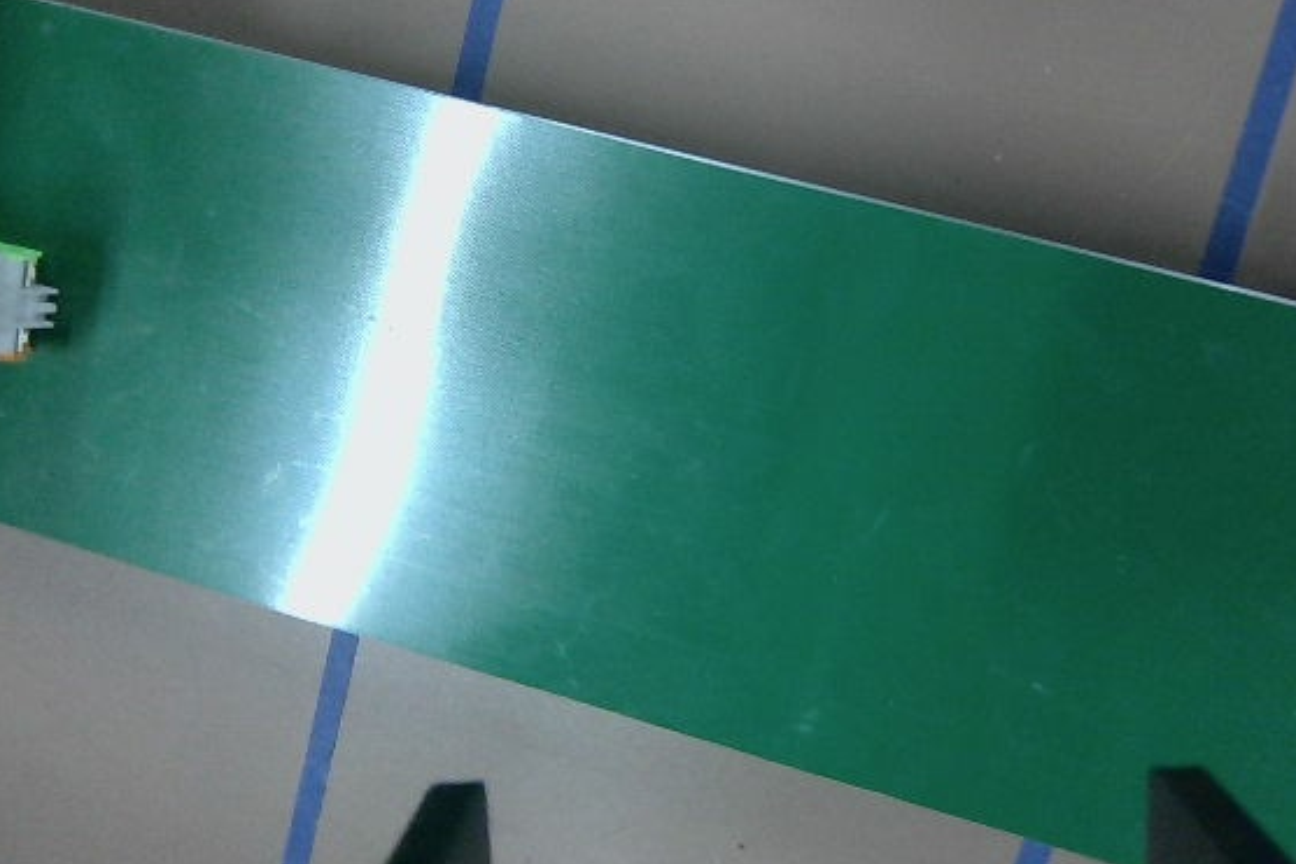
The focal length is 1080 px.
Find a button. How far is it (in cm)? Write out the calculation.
Location: (15, 308)
Edges: (18, 248), (18, 355)
Size in the image = 355 − 248 = 107 px
Real size ≈ 2.9 cm
Distance from the camera = focal length × real size / size in the image = 1080 × 2.9 / 107 = 29.3 cm
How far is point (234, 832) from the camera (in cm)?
39.2
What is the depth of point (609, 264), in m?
0.282
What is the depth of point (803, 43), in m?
0.335
